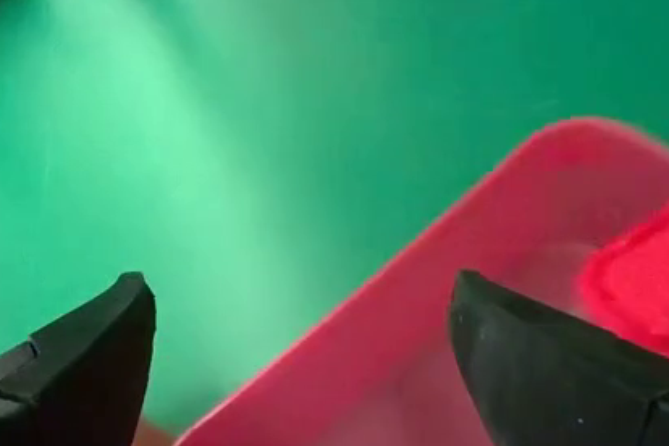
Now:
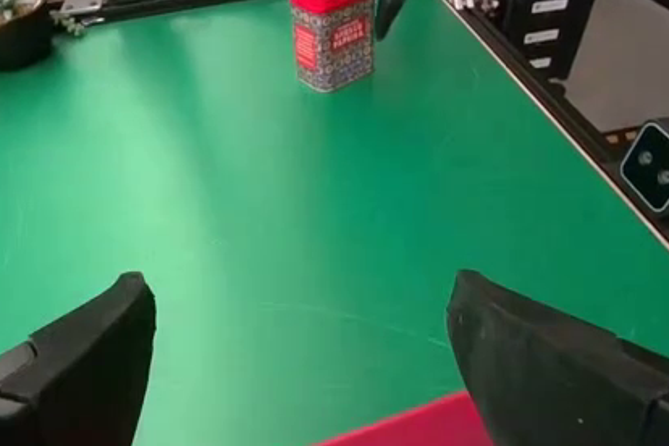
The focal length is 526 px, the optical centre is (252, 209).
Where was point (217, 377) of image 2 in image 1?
[290, 214]
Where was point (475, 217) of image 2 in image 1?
out of view
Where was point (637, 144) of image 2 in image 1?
out of view
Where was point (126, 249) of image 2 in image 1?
[159, 128]
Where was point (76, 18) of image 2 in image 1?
out of view
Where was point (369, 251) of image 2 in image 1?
[411, 44]
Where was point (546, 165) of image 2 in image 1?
out of view
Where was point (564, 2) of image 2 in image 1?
out of view
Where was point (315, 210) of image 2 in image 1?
[341, 24]
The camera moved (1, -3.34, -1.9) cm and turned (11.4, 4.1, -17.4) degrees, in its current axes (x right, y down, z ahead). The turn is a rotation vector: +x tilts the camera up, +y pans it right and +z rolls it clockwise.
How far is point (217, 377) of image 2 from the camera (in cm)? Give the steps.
Match in image 1: (290, 214)
Lens distortion: small
Corrected for the turn = (290, 214) rotated by (-11.4, -4.1, 17.4) degrees = (234, 324)
Parallax in y = 324 - 377 = -53 px
Pixels from centre = 324 - 209 = 115 px
Depth = (focal length × move down - pixels from centre × move ahead) / parallax = (526 × (-3.34) - 115 × (-1.9)) / (-53) = (-1756.84 - (-218.5)) / (-53) = -1538.34 / (-53) = 29.0 cm
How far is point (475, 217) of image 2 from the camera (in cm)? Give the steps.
Match in image 1: out of view, so can't triangulate
Depth by eye ≈ 35.4 cm
